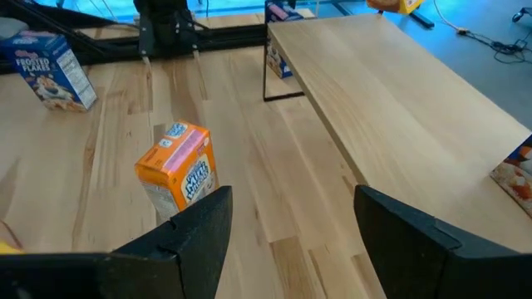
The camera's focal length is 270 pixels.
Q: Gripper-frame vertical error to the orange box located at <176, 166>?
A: Down 5.0 cm
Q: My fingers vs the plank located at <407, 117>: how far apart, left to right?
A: Right 13.1 cm
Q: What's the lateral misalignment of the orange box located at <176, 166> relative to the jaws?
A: Left 10.1 cm
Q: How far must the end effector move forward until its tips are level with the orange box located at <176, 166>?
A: Roughly 13.8 cm
